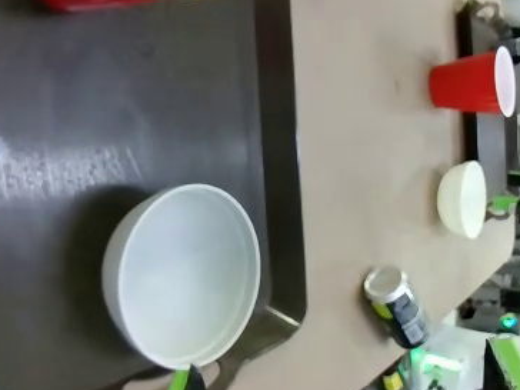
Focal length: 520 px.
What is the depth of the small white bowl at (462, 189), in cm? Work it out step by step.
Actual size: about 10.4 cm
Edge pixels: (462, 163), (462, 236)
Apparent size = 236 - 163 = 73 px
Depth = focal length * actual size / apparent size = 520 * 10.4 / 73 = 74.1 cm
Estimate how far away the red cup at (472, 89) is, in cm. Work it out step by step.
Actual size: about 7.8 cm
Edge pixels: (472, 56), (472, 112)
Apparent size = 112 - 56 = 56 px
Depth = focal length * actual size / apparent size = 520 * 7.8 / 56 = 72.4 cm
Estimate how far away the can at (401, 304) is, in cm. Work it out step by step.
Actual size: about 4.5 cm
Edge pixels: (379, 316), (415, 297)
Apparent size = sqrt((415 - 379)^2 + (316 - 297)^2) = 41 px
Depth = focal length * actual size / apparent size = 520 * 4.5 / 41 = 57.1 cm
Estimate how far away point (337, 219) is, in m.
0.535
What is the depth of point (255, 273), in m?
0.345
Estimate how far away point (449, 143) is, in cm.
79.9
